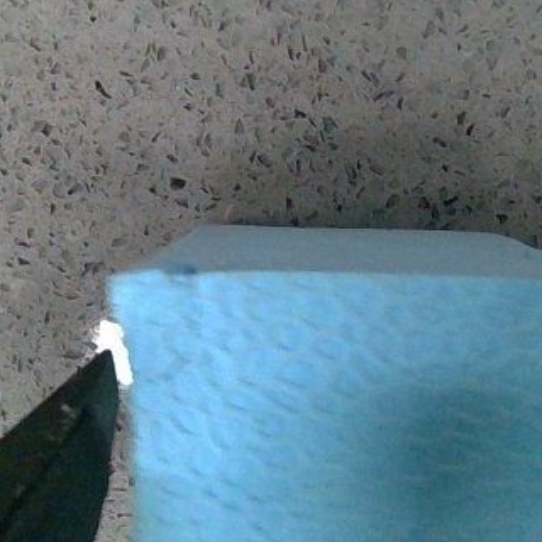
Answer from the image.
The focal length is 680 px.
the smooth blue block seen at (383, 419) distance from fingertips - 32 millimeters.
